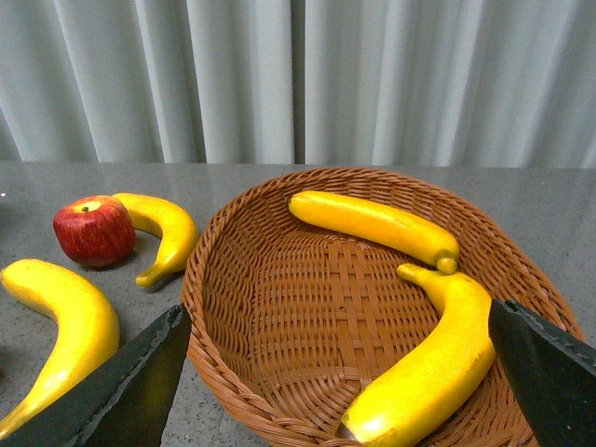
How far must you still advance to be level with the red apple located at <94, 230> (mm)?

225 millimetres

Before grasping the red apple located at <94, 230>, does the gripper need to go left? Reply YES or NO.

YES

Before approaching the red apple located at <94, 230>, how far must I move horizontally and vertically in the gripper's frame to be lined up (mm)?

left: 202 millimetres / down: 107 millimetres

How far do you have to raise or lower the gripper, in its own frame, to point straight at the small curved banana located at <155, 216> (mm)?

down: 122 millimetres

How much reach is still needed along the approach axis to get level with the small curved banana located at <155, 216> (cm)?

28.0 centimetres

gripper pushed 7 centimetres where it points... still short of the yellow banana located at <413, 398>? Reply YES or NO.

NO

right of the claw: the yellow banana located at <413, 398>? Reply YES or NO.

YES

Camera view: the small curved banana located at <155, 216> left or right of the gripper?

left

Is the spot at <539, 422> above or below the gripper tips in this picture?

below

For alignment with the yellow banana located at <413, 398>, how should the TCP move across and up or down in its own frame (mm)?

right: 53 millimetres / down: 107 millimetres

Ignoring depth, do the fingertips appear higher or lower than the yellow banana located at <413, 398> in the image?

higher

